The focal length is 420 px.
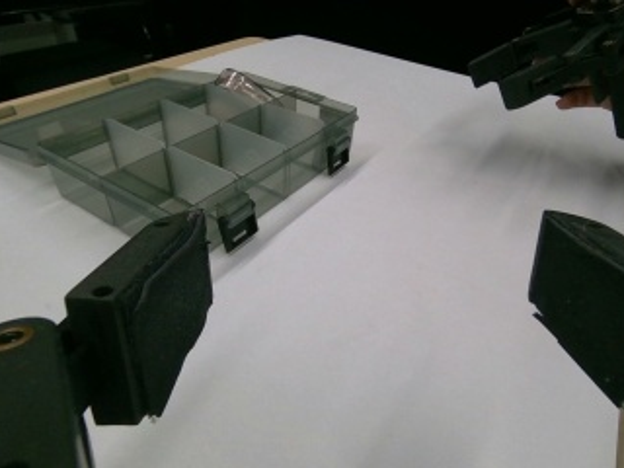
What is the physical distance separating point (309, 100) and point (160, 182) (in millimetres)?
152

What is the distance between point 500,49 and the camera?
35.2cm

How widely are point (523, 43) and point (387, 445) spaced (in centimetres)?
32.8

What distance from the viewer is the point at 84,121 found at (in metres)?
0.383

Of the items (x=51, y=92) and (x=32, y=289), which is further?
(x=51, y=92)

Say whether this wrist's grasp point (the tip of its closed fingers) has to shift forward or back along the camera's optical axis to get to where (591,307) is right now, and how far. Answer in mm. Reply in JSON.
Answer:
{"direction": "back", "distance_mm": 31}

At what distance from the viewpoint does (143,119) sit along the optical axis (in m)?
0.345

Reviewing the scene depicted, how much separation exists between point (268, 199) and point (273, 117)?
8.7 cm

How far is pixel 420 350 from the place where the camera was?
8.49 inches

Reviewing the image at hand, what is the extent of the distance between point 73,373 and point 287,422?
133mm

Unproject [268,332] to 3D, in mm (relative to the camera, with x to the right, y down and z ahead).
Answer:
(-22, 51, 222)

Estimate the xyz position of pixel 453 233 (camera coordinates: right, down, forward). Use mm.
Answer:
(101, -1, 294)

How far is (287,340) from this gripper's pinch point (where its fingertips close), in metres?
0.124

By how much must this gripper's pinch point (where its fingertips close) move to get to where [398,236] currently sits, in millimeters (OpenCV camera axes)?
(42, 0, 179)

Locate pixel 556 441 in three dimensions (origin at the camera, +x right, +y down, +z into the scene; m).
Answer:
(0.109, 0.093, 0.179)

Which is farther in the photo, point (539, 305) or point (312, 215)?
point (312, 215)

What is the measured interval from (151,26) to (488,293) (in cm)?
148.8

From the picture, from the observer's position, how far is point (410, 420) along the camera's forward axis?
18.6 cm

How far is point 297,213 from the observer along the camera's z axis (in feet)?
1.003

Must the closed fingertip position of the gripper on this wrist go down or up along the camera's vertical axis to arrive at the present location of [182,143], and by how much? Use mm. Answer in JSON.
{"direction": "up", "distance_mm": 66}

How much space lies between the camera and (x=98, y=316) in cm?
6.9

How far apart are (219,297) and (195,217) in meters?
0.150

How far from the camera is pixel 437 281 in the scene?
256mm

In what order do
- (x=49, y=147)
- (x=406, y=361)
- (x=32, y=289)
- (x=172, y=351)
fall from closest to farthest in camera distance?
(x=172, y=351) → (x=406, y=361) → (x=32, y=289) → (x=49, y=147)

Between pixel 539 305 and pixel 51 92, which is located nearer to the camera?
pixel 539 305

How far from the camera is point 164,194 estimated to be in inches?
11.96

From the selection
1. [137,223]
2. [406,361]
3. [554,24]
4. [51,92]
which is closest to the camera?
[406,361]
